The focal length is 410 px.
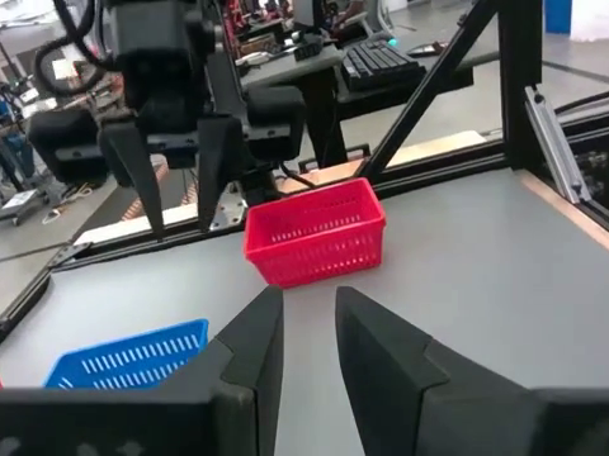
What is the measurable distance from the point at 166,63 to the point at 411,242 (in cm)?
33.7

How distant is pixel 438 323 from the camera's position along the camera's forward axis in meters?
0.372

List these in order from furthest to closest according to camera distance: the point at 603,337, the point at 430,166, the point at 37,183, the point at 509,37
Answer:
the point at 37,183, the point at 430,166, the point at 509,37, the point at 603,337

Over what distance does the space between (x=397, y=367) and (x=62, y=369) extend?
0.401 m

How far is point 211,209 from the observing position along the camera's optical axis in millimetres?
268

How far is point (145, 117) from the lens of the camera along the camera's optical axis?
0.862ft

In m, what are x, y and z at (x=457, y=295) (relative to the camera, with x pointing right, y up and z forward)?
(0.142, -0.064, 0.395)

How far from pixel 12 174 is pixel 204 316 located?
13.202ft

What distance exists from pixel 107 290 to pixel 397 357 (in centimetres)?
58.7

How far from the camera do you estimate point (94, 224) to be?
9.939ft

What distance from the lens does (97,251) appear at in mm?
684

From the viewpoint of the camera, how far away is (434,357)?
6.9 centimetres

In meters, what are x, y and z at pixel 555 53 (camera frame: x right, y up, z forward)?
(1.978, 1.384, 3.410)

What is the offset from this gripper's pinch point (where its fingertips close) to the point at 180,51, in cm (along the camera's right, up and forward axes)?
(-7.4, 12.4, 12.6)

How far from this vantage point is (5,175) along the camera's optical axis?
360.5 cm

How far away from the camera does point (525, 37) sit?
48.6cm

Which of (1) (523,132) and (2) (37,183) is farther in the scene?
(2) (37,183)

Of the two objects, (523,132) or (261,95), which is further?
(523,132)

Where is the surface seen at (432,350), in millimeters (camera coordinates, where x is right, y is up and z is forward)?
(22, -21, 71)

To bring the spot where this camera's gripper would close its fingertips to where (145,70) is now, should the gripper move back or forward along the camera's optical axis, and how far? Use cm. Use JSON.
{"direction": "forward", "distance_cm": 13.4}

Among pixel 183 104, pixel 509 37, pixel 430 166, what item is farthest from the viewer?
pixel 430 166

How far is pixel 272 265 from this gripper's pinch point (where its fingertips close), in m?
0.335

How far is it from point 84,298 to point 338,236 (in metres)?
0.387

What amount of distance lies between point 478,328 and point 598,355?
3.15 inches

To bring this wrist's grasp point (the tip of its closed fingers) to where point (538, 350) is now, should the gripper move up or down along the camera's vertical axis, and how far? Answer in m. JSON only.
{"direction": "down", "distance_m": 0.073}

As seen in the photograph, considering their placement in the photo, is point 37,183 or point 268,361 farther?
point 37,183

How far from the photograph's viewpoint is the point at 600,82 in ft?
8.790
